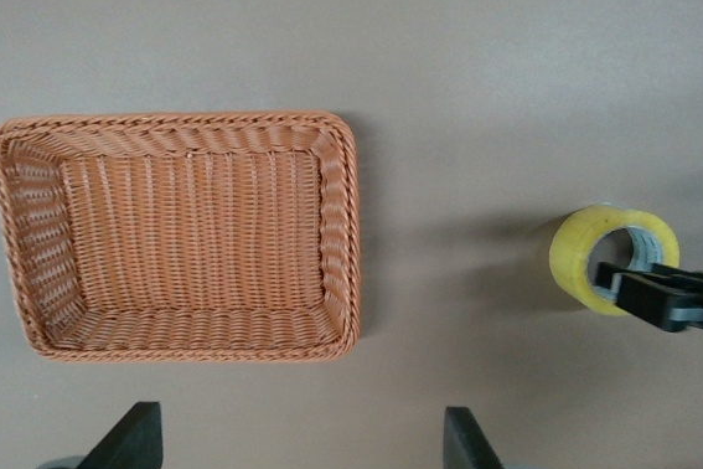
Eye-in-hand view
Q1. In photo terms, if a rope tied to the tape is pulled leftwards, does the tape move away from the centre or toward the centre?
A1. toward the centre

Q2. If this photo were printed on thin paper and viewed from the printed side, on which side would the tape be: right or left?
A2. right

